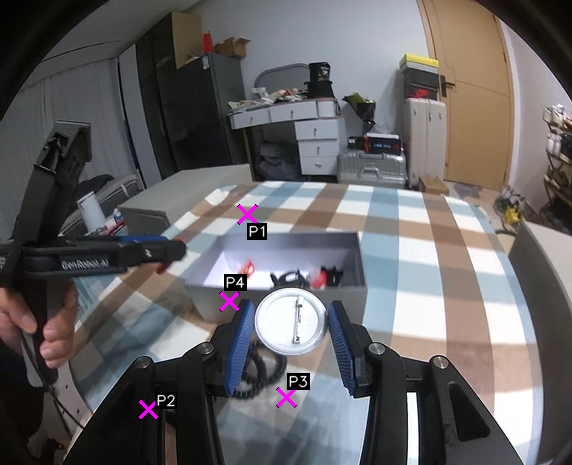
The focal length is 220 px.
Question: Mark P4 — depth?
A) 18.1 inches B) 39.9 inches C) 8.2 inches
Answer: C

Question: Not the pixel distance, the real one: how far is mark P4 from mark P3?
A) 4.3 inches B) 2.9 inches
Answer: A

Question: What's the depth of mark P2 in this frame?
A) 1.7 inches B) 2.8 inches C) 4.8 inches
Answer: A

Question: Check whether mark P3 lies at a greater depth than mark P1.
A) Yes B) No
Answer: B

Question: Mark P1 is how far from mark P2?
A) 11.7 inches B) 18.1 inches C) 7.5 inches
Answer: B

